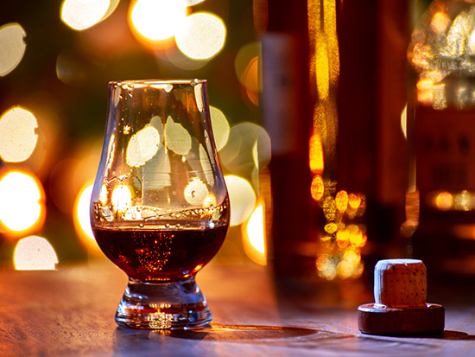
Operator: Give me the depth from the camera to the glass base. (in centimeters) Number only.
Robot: 57.7
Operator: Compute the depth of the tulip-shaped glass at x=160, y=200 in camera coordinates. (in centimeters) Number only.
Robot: 58.2
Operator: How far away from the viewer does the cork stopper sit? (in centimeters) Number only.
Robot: 55.0
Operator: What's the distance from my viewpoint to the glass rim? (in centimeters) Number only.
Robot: 58.9
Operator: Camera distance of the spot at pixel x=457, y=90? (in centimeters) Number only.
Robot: 74.5
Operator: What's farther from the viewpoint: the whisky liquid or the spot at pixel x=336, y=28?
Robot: spot at pixel x=336, y=28
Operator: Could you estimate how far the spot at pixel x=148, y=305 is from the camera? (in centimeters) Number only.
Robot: 57.8
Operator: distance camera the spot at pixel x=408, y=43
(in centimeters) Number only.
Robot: 75.6
